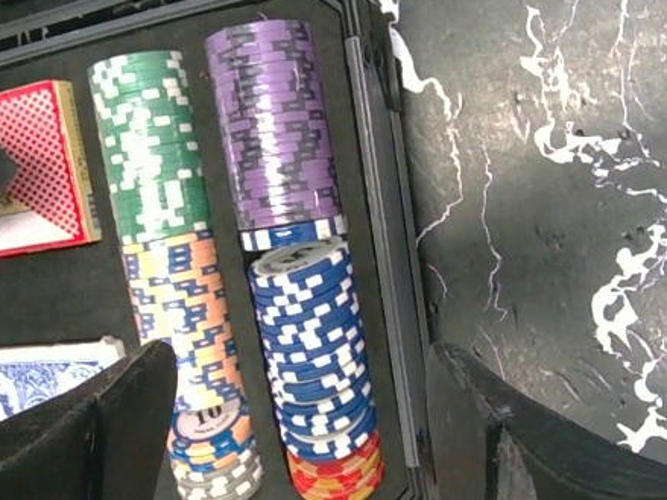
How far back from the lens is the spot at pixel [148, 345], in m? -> Estimated at 0.137 meters.
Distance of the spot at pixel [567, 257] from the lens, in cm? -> It's about 26.4 centimeters away.
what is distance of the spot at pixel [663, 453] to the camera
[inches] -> Maybe 10.4 inches.
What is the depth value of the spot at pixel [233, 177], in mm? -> The spot at pixel [233, 177] sits about 233 millimeters away.
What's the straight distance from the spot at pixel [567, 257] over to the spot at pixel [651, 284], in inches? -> I'd say 1.3 inches.
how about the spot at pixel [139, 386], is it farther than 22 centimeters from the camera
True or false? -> False.
